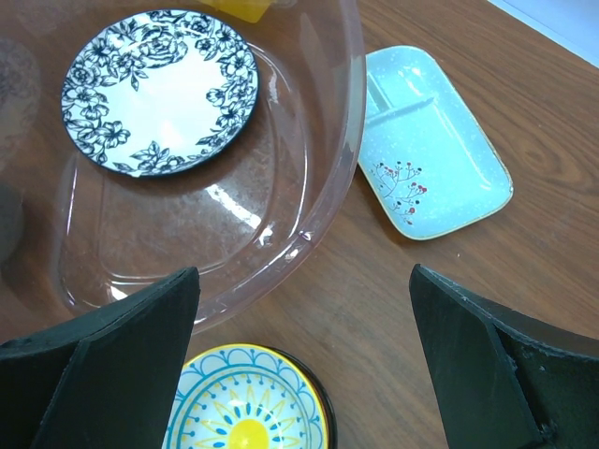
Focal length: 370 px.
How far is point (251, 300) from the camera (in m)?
0.20
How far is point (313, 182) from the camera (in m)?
0.39
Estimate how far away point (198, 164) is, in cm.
37.3
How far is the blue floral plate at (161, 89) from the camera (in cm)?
39.6
